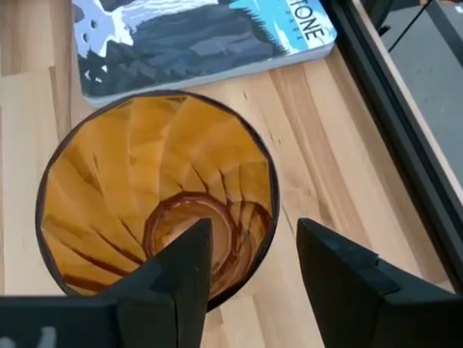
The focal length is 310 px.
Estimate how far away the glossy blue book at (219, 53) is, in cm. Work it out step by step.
True span: about 21.2 cm
Opposite edges: (77, 53), (326, 53)
Apparent span = 326 - 77 = 249 px
Depth = focal length * true span / apparent span = 310 * 21.2 / 249 = 26.4 cm
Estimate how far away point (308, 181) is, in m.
0.238
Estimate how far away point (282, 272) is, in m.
0.217
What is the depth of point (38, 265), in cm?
21.3
